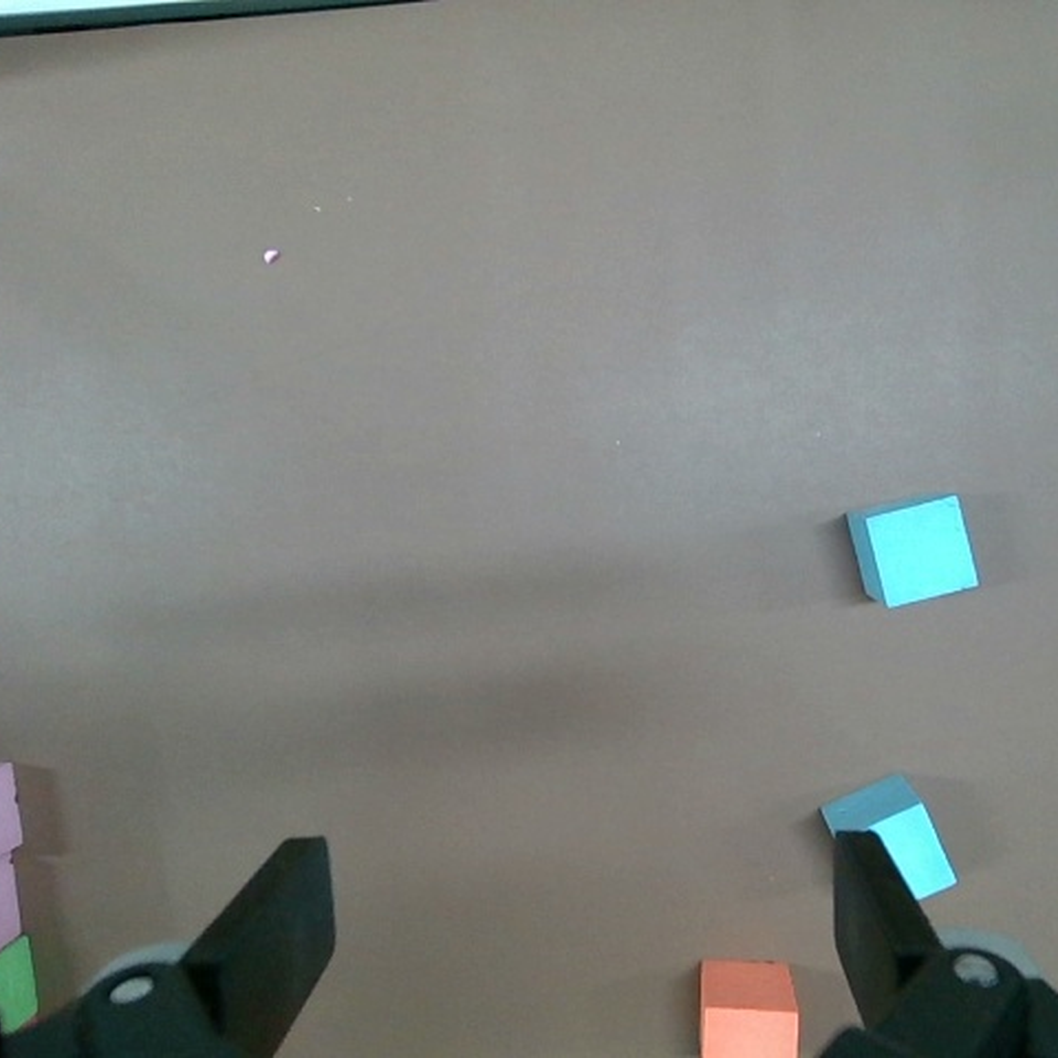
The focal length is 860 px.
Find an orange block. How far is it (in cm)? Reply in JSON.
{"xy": [748, 997], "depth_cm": 56.9}
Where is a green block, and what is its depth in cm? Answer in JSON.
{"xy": [3, 981], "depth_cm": 59.7}
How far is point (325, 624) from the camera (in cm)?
60.1
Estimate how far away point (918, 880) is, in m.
0.544
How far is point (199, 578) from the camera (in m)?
0.602
